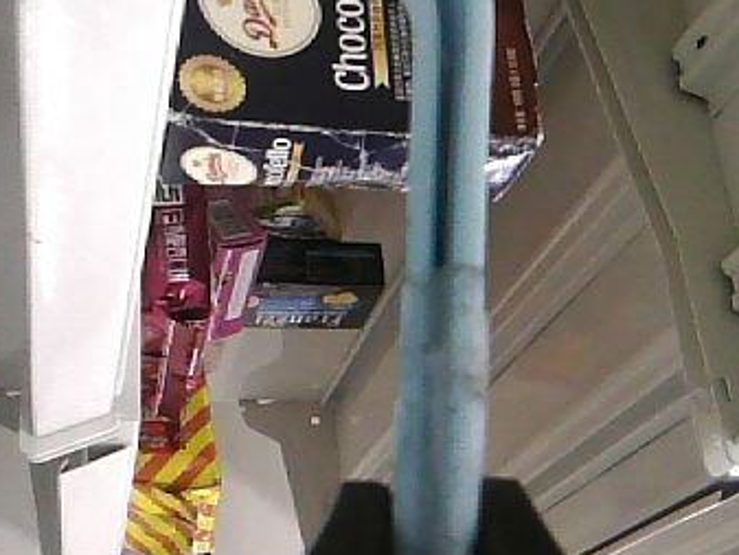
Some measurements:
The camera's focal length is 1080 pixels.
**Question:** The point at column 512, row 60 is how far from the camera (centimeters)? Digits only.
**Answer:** 36.5

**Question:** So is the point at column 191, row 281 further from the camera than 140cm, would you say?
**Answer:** nope

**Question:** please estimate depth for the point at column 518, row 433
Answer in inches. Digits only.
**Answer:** 30.2

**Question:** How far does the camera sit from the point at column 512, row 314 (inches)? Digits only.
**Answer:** 31.1

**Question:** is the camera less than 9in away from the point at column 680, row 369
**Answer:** nope

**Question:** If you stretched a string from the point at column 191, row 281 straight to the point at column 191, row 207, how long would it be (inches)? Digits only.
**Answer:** 1.7

